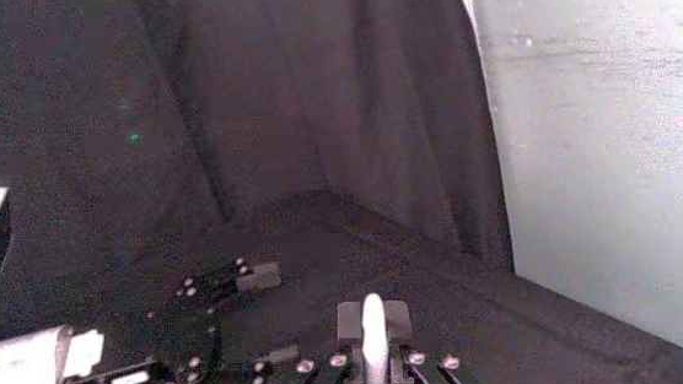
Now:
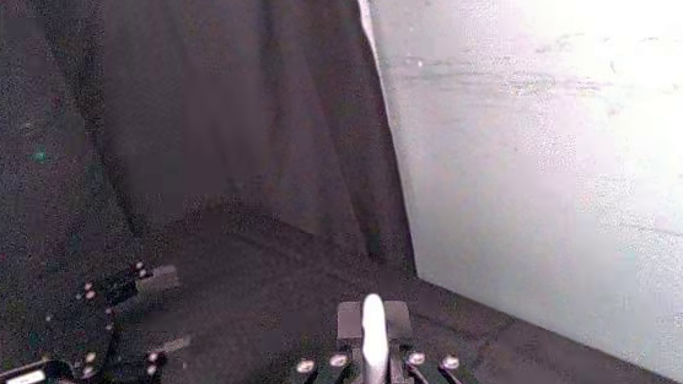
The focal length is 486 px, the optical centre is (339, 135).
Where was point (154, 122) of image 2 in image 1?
[244, 106]
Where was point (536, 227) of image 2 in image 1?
[667, 230]
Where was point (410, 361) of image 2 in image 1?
on the gripper
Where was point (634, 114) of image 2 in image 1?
out of view
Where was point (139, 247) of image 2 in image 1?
[231, 233]
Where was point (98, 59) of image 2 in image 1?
[192, 42]
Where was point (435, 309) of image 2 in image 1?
[561, 323]
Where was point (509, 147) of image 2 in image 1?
[636, 137]
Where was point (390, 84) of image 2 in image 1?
[492, 65]
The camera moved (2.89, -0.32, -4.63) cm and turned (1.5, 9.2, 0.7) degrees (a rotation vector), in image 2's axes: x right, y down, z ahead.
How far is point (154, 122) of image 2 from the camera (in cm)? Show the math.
In image 1: (244, 106)
Lens distortion: small
Without the rotation = (244, 106) rotated by (-1.5, -9.2, -0.7) degrees = (159, 119)
Shift in x = 159 - 154 = 5 px, too small to triangulate
Estimated depth ≈ 81.5 cm
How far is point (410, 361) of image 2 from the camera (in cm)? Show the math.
In image 1: it moves with the camera, so can't triangulate
Estimated depth ≈ 13.3 cm
